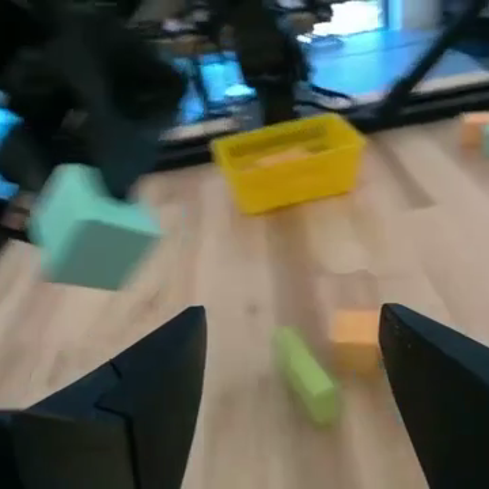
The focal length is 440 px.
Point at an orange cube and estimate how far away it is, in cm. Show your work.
Pixel: (353, 334)
Edges: (353, 309), (357, 373)
Span in the image = √((357 - 353)² + (373 - 309)²) = 64 px
Real span ≈ 4.1 cm
Distance = focal length · real span / span in the image = 440 · 4.1 / 64 = 28.2 cm
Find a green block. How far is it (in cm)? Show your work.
Pixel: (94, 232)
Edges: (51, 280), (110, 198)
Span in the image = √((110 - 51)² + (280 - 198)²) = 101 px
Real span ≈ 3.4 cm
Distance = focal length · real span / span in the image = 440 · 3.4 / 101 = 14.8 cm
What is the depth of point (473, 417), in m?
0.07
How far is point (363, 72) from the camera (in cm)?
324.3
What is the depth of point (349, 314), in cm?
29.0
